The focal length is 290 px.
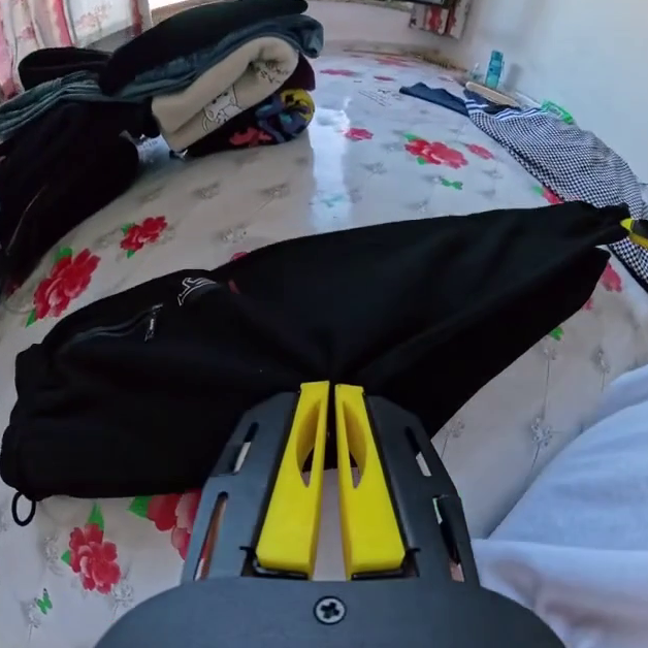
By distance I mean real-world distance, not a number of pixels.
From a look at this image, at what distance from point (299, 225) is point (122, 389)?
0.409m

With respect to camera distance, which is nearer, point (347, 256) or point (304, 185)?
point (347, 256)

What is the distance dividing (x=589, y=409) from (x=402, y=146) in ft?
2.661

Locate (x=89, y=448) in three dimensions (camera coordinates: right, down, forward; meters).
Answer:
(-0.321, 0.147, 0.291)

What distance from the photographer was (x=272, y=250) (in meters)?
0.485

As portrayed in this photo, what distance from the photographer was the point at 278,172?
0.653 metres

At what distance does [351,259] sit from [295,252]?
9.2 cm

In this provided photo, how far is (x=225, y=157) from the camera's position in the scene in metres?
0.705

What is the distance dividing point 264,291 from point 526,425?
1.443 feet

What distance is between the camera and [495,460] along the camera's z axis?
0.316 metres

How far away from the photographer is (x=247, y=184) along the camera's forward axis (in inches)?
24.74

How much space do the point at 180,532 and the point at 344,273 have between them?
0.433 meters

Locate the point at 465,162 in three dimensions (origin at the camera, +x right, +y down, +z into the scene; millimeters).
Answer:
(410, -504, 758)

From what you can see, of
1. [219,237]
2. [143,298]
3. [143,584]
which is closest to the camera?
[143,584]

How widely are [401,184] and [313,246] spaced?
31.8cm

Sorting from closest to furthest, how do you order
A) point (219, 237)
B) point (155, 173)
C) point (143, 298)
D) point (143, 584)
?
point (143, 584), point (143, 298), point (219, 237), point (155, 173)

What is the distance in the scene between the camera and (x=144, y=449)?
0.307 m

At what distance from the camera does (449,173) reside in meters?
0.701

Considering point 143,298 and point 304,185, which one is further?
point 304,185

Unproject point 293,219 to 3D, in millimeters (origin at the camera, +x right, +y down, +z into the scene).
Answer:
(-59, -205, 556)

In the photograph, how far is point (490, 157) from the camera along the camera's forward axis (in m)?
0.816

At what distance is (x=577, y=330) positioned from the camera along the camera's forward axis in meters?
0.448
